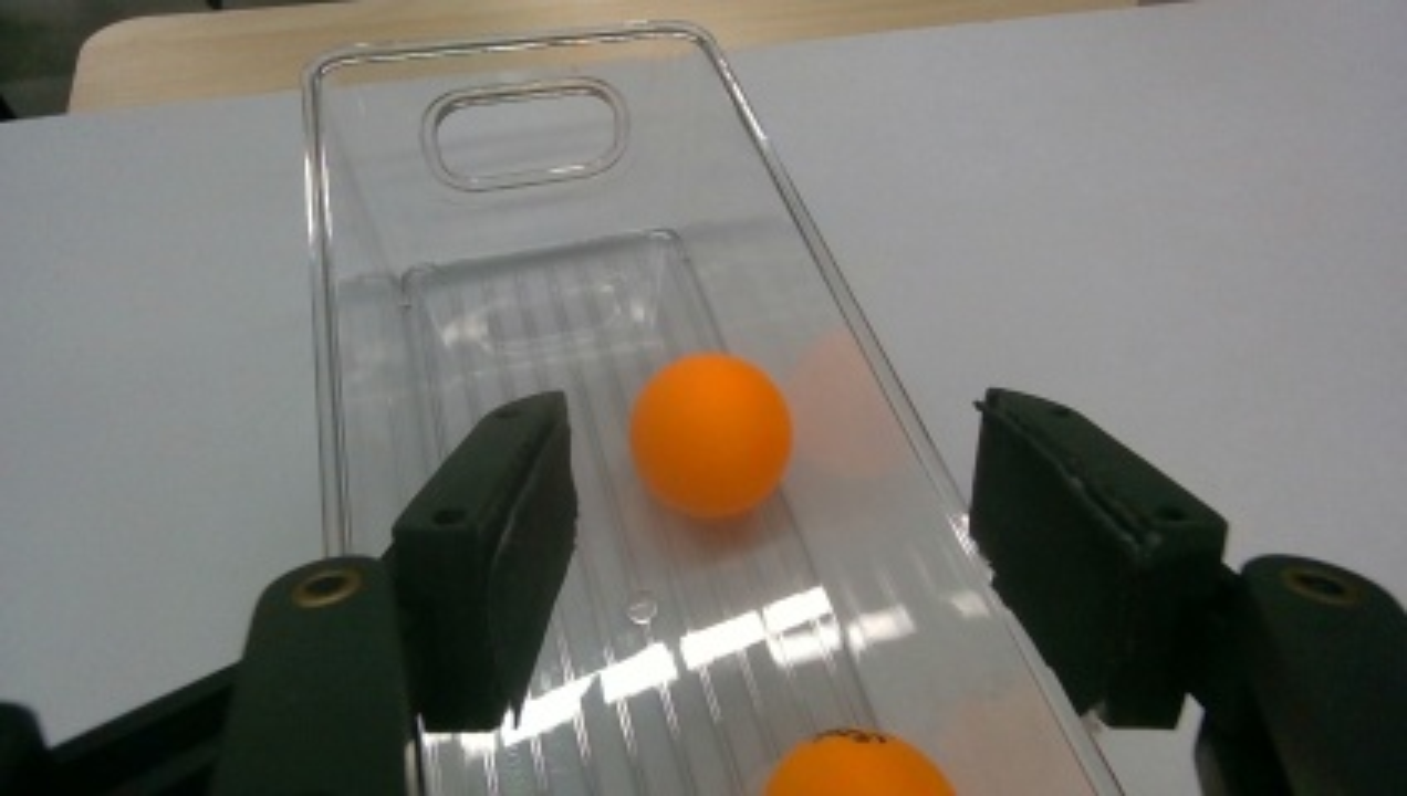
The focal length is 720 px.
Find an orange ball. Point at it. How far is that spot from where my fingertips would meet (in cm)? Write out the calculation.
Where the fingertips would meet: at (765, 446), depth: about 11.4 cm
Orange ball: at (711, 422), depth: about 16.3 cm
Ahead = object depth - fingertip depth = 16.3 - 11.4 = 4.9 cm
Right of the fingertips: about -0.8 cm
Down from the fingertips: about -0.2 cm
Straight-line distance = sqrt(ahead^2 + right^2 + down^2) = sqrt(4.9^2 + (-0.8)^2 + (-0.2)^2) = 5.0 cm
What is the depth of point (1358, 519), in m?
0.213
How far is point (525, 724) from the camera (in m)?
0.163
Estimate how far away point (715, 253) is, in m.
0.246
